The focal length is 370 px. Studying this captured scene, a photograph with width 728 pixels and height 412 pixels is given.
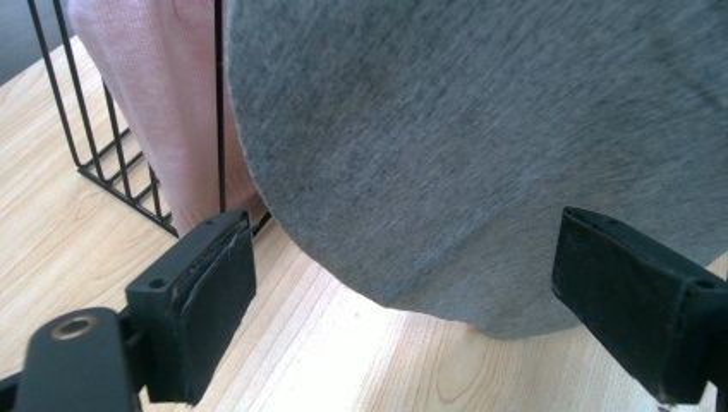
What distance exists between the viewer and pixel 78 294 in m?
0.245

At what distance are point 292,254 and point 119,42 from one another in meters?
0.153

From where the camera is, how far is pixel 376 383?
0.212 metres

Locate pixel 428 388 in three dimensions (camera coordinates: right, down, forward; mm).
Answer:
(36, 103, 209)

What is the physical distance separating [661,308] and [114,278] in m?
0.290

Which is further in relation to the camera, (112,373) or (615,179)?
(615,179)

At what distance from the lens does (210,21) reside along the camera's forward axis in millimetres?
158

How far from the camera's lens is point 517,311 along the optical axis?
0.187m

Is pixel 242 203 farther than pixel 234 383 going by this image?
Yes

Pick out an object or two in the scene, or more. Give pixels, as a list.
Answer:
- wire rack (95, 146)

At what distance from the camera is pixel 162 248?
0.854ft

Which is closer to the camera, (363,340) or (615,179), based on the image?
(615,179)

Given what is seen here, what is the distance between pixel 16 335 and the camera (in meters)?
0.233

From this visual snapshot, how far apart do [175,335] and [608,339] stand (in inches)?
3.22

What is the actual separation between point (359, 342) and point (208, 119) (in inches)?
5.94

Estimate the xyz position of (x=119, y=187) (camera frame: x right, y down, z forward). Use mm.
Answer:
(-190, -14, 287)

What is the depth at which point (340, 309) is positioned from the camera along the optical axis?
9.19 inches

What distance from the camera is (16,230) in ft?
0.889
